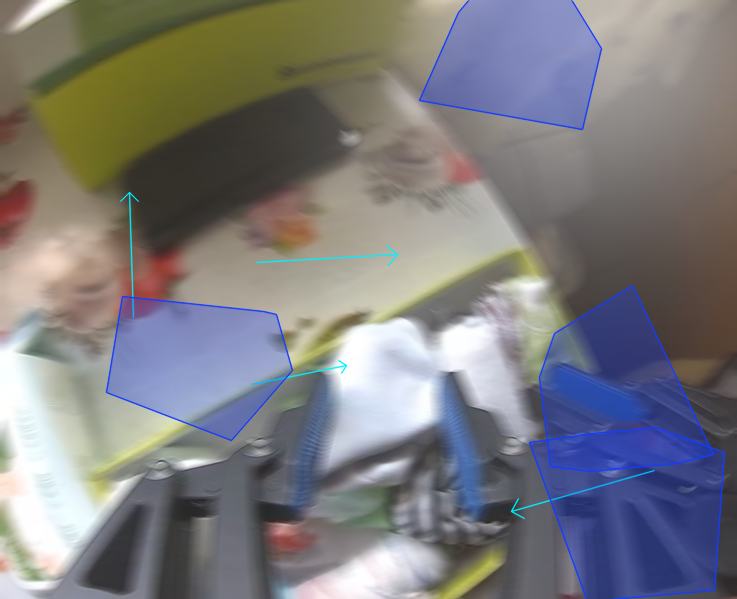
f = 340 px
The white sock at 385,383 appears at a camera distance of 14.0 cm.
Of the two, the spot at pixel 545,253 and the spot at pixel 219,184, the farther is the spot at pixel 545,253.
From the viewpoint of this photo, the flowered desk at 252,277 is 19.3 cm away.
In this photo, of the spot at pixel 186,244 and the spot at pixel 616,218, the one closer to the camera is the spot at pixel 186,244.
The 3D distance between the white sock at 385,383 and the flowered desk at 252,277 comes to 10.4 cm.
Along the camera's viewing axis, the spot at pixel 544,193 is 50.7 cm out.
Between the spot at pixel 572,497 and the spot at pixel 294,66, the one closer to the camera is the spot at pixel 572,497.
